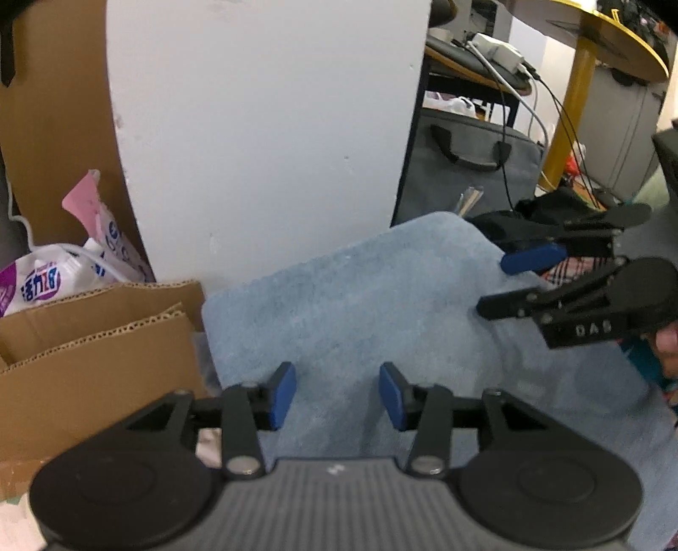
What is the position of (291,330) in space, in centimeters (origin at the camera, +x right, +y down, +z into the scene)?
(-2.2, 1.4, 16.0)

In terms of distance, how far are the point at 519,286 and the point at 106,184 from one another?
57.5cm

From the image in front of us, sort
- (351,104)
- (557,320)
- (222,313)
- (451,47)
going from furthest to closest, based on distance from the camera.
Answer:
(451,47) > (351,104) > (222,313) > (557,320)

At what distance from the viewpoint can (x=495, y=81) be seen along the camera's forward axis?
1.093ft

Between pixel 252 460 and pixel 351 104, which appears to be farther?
pixel 351 104

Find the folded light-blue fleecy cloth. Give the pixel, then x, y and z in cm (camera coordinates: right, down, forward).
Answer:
(381, 310), at (2.5, 0.4, 17.7)

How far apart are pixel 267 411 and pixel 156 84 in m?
0.174

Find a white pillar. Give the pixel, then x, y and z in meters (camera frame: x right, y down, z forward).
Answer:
(263, 127), at (-0.046, -0.112, 0.179)

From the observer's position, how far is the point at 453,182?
477 mm

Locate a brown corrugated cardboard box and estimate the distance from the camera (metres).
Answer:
(97, 352), 0.170 metres

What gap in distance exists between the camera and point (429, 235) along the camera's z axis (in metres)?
0.229

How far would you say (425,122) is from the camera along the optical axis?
42.8 cm

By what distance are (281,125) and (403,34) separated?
11.6 cm

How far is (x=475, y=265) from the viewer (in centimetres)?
21.7

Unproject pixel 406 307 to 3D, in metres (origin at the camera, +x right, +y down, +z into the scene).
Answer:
(0.041, 0.003, 0.183)

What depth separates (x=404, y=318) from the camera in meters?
0.178

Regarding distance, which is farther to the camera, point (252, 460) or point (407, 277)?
point (407, 277)

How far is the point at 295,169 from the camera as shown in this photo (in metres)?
0.212

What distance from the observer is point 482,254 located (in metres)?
0.226

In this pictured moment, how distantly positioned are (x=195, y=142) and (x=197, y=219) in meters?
0.056
